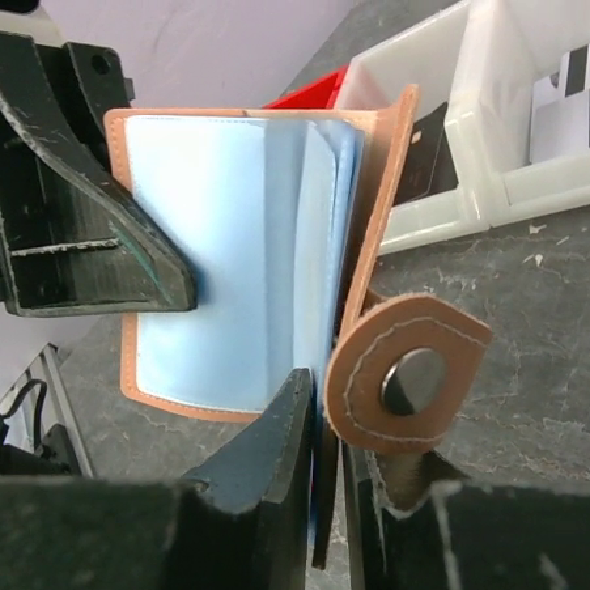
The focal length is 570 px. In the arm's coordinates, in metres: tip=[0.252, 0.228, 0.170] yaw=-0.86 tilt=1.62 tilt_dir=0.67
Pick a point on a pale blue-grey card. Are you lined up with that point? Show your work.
Pale blue-grey card: at (213, 237)
Where the gripper would land if lowered straight down: (540, 557)
Gap right in the image ≈ -0.023 m
Gap up in the image ≈ 0.046 m
Image right, in the arm's axes = (cos(yaw), sin(yaw)) = (cos(-0.86), sin(-0.86)) = (0.652, -0.758)
Image up, in the arm's axes = (-sin(yaw), cos(yaw)) = (0.758, 0.652)
Move = gap right × image right + gap up × image up = -0.023 × (0.652, -0.758) + 0.046 × (0.758, 0.652) = (0.020, 0.047) m
Goal = tip + move = (0.252, 0.228) + (0.020, 0.047) = (0.272, 0.275) m
Distance to move = √(0.020² + 0.047²) = 0.051 m
Lined up (within 0.02 m)? 0.051 ≥ 0.02, so no
